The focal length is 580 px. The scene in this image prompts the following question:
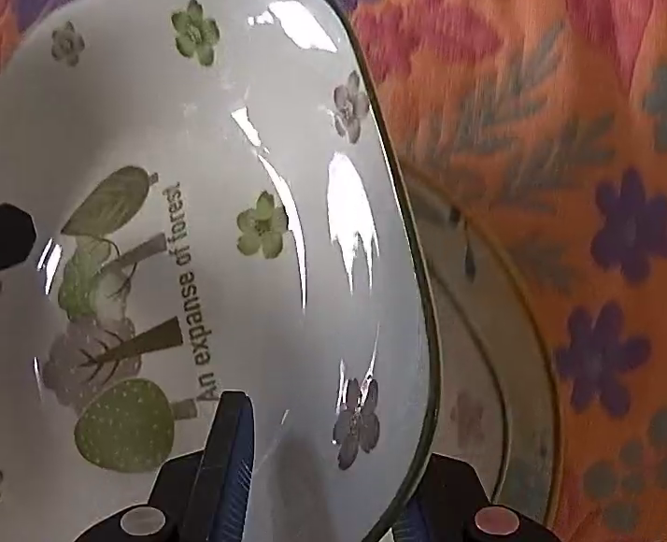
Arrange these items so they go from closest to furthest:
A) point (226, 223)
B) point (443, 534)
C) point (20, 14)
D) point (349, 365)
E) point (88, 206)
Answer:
point (443, 534) < point (349, 365) < point (226, 223) < point (88, 206) < point (20, 14)

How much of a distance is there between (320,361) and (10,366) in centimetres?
11.6

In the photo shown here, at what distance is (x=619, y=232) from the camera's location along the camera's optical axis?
0.152 meters

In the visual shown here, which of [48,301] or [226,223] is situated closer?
[226,223]

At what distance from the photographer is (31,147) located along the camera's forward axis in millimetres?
167

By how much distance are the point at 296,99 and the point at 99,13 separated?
2.95 inches

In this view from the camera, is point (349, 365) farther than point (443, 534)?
Yes

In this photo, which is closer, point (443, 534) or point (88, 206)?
point (443, 534)

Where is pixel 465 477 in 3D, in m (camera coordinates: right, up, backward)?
(0.022, -0.034, -0.089)

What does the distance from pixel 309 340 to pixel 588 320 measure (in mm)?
85

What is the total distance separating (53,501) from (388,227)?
13.3cm

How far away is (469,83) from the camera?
174mm

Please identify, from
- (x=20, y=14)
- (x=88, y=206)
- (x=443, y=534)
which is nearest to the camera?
(x=443, y=534)

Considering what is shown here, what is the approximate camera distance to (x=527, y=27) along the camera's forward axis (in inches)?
6.53

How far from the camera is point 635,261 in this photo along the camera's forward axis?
15.0 centimetres

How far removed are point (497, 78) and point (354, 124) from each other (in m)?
0.085

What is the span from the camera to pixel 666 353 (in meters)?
0.144

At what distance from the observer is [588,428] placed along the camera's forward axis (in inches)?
6.02

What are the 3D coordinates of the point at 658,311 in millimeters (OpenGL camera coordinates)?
(93, -12, -146)

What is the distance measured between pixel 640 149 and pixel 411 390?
112mm

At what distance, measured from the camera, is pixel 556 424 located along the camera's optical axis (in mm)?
130

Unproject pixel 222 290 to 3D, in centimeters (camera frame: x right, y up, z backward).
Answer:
(-2.7, -0.5, -14.0)

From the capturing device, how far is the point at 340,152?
0.372 ft
